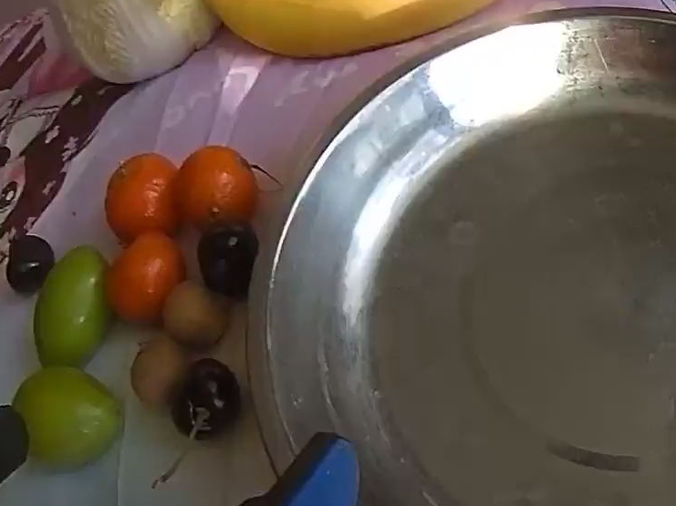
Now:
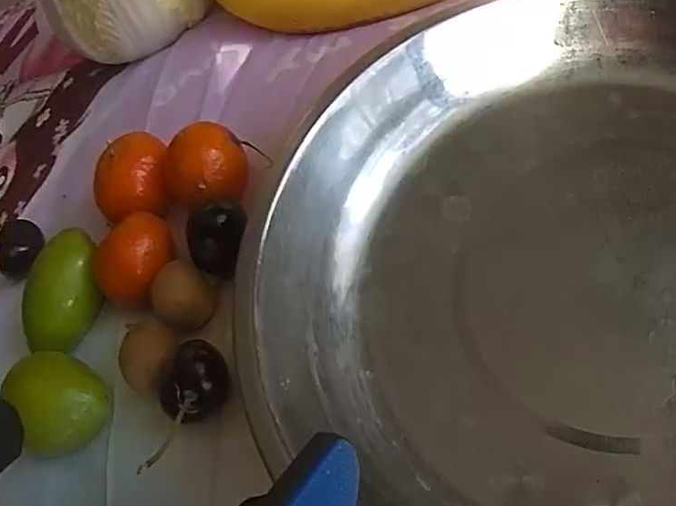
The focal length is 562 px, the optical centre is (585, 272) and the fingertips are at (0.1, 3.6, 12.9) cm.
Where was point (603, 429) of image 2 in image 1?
[605, 448]
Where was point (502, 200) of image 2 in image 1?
[507, 225]
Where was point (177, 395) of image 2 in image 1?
[190, 412]
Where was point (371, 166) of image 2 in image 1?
[380, 192]
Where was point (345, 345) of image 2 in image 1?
[355, 366]
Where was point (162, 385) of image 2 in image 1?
[175, 401]
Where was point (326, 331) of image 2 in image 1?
[336, 352]
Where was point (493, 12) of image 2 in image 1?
[497, 42]
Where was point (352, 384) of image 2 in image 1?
[362, 403]
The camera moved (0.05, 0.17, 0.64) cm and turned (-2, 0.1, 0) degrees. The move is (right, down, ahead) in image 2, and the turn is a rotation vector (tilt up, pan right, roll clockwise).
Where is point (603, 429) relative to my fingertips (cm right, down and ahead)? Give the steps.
Match in image 1: (605, 448)
Lens distortion: small
Without the rotation = (605, 448) rotated by (2, -0.1, 0) degrees = (604, 427)
Shift in y = 427 - 429 = -2 px, too small to triangulate
Estimated depth: about 15.9 cm
Right of the camera: about 0.5 cm
Down from the camera: about 4.6 cm
Offset = (right, down, depth) - fingertips = (0.5, 4.6, 15.9) - (0.1, 3.6, 12.9) = (0.4, 1.0, 3.0) cm
Would the fingertips close on that exact spot? no
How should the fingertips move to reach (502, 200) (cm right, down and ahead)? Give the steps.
Match in image 1: (507, 225)
Lens distortion: small
Without the rotation = (507, 225) rotated by (2, -0.1, 0) degrees = (506, 205)
Shift in y = 205 - 200 = 5 px, too small to triangulate
Estimated depth: about 19.3 cm
Right of the camera = (x - centre x) * depth / focal length = (502 - 585) * 19.3 / 562 = -2.9 cm
Down from the camera = (y - centre y) * depth / focal length = (200 - 272) * 19.3 / 562 = -2.5 cm
Offset = (right, down, depth) - fingertips = (-2.9, -2.5, 19.3) - (0.1, 3.6, 12.9) = (-3.0, -6.1, 6.4) cm
Would the fingertips close on that exact spot? no
